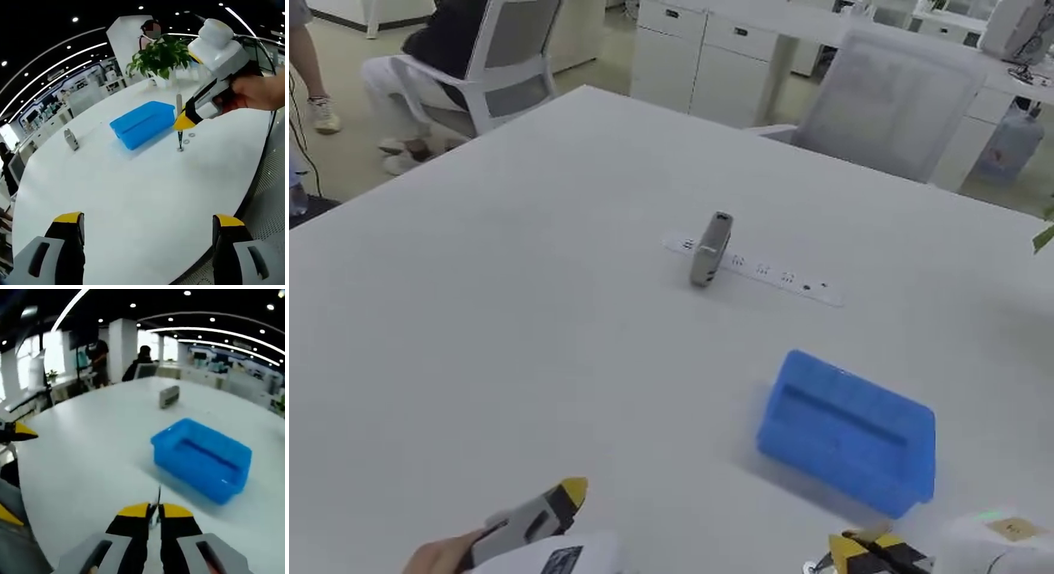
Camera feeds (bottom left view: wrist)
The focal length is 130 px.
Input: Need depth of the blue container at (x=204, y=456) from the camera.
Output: I'd say 24.4 cm.
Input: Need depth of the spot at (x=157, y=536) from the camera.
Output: I'd say 12.5 cm.
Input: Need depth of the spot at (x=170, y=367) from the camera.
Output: I'd say 278.9 cm.
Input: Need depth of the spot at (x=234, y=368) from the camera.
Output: I'd say 351.9 cm.
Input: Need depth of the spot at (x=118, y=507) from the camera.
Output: I'd say 16.5 cm.
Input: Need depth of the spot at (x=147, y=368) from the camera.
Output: I'd say 166.9 cm.
